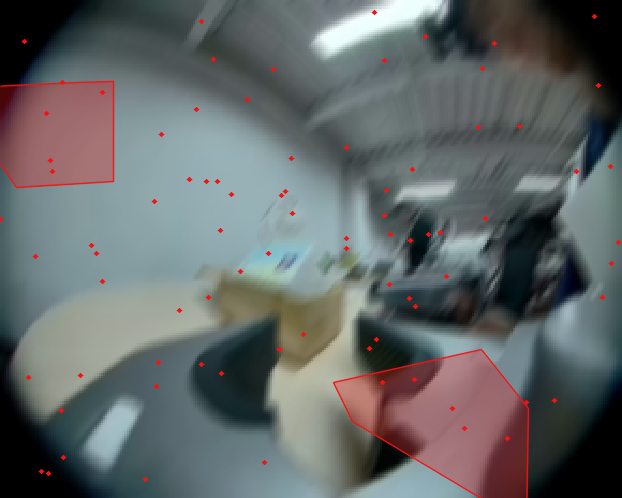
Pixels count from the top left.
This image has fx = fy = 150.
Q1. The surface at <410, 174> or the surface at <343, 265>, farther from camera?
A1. The surface at <410, 174>

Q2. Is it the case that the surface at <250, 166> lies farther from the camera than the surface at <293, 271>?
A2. Yep

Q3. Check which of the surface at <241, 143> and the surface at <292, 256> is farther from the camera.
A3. The surface at <241, 143>

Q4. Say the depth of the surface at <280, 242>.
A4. 1462 mm

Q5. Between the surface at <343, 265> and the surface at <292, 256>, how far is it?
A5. 1417 mm

